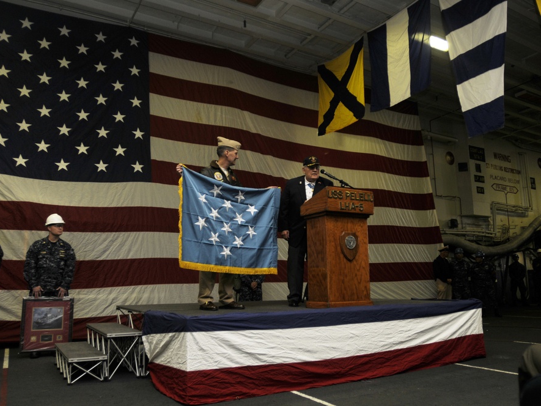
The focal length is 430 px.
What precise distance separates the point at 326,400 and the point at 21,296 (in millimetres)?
4304

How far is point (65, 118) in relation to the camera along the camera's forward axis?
19.7 ft

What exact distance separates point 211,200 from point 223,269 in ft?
1.89

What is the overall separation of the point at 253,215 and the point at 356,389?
1.64 meters

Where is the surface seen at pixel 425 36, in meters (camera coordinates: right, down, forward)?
(2.04, -2.19, 5.67)

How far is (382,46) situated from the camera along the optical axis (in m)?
6.33

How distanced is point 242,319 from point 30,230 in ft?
12.8

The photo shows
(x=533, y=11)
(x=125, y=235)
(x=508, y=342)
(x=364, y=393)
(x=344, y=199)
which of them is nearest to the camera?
(x=364, y=393)

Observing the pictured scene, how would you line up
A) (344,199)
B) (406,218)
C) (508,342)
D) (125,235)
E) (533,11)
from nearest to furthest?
(344,199) < (508,342) < (125,235) < (533,11) < (406,218)

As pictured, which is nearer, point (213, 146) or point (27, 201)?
point (27, 201)

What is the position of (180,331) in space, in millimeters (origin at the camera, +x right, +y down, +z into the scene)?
(-586, 833, 2788)

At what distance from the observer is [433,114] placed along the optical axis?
11439 mm

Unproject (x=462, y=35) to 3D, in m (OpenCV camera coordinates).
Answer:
(2.34, -2.05, 5.27)

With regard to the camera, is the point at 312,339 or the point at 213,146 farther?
the point at 213,146

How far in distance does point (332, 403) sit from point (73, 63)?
576 centimetres

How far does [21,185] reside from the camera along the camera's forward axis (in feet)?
18.1

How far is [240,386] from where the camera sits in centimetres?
283

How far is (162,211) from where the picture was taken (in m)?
6.43

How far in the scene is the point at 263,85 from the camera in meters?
7.86

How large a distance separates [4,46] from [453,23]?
5846mm

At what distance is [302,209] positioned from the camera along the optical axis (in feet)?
12.4

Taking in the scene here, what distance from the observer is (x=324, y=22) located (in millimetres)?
7377

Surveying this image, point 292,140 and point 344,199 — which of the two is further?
point 292,140
